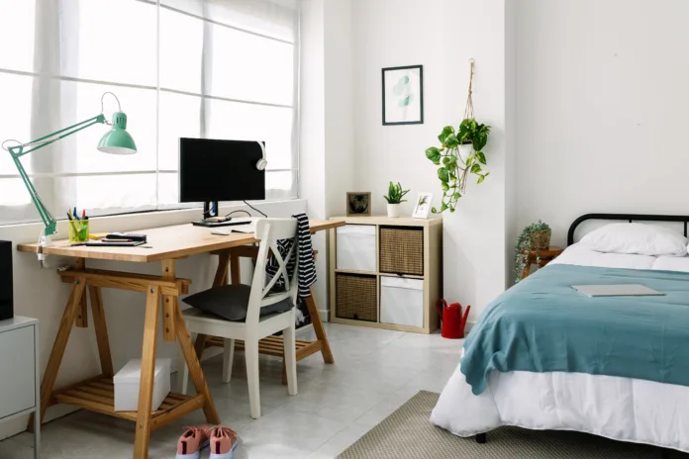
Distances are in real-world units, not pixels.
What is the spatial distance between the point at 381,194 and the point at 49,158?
266cm

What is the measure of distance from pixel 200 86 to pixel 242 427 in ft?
6.79

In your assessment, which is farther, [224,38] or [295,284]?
[224,38]

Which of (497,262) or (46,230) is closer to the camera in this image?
(46,230)

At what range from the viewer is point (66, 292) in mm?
3088

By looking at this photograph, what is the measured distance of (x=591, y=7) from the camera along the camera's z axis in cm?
443

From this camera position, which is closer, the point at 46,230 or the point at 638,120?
the point at 46,230

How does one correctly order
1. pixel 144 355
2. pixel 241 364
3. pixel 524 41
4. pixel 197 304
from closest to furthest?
pixel 144 355
pixel 197 304
pixel 241 364
pixel 524 41

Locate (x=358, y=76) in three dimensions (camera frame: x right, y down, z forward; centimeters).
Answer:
(11, -119, 518)

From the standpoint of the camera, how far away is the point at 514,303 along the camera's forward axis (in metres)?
2.74

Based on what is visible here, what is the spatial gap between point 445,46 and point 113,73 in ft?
7.33

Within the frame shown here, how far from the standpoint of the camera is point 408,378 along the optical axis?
3.61 meters

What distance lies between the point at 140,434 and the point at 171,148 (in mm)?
1734

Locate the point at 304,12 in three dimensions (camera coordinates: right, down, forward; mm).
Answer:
(-293, -1590, 4863)

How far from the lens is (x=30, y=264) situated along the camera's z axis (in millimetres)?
2898

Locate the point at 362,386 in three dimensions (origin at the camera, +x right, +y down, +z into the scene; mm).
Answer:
(96, 821, 3480)

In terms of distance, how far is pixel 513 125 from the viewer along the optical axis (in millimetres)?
4613

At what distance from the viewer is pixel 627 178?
4.40 metres

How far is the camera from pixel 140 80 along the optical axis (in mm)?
3533

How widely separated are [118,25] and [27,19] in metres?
0.53

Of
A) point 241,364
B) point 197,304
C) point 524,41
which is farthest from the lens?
point 524,41

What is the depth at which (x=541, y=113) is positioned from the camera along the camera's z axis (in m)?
4.61

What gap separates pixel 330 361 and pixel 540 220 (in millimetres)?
1851
